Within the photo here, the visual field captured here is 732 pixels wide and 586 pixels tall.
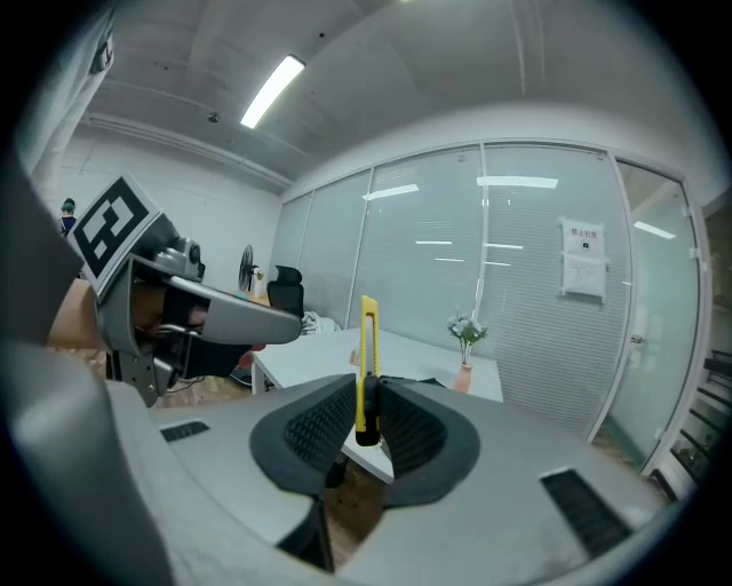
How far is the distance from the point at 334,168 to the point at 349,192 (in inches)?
27.81

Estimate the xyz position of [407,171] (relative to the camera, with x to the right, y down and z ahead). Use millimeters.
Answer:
(408, -1141, 1447)

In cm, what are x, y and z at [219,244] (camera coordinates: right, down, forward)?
(-265.9, -80.9, 250.6)

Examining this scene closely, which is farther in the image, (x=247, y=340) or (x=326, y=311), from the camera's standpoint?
(x=326, y=311)

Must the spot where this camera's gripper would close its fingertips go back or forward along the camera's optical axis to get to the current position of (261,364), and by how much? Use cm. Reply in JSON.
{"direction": "forward", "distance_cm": 47.4}

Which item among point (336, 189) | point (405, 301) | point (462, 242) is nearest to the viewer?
point (462, 242)

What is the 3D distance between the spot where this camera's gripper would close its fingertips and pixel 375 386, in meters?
0.02

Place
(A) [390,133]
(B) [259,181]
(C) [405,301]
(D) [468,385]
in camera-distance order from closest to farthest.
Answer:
(D) [468,385] → (C) [405,301] → (A) [390,133] → (B) [259,181]

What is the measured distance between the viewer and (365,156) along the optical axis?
1.84 meters

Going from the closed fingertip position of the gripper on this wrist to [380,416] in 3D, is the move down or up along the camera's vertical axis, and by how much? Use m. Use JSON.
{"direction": "down", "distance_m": 0.032}

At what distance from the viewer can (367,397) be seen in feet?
0.34

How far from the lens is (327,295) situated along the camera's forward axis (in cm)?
196.8

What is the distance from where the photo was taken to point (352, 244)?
1.79 metres

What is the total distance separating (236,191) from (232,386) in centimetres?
337.7

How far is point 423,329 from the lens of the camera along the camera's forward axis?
124.3 centimetres

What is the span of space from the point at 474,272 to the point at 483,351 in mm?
535

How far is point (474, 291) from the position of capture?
41.23 inches

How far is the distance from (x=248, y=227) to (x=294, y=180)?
4.312 ft

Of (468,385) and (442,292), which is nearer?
(468,385)

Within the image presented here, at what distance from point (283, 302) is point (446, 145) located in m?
2.12

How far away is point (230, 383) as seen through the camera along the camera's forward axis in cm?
121.2

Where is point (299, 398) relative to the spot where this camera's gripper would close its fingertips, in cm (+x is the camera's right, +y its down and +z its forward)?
(-2.4, -0.2, -3.8)

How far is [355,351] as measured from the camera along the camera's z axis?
0.74m

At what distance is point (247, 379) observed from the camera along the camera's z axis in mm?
1295

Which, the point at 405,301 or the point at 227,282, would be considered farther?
the point at 227,282

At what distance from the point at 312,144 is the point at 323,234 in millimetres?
2246

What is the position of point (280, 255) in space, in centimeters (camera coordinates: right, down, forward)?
(-154.2, -60.2, 290.7)
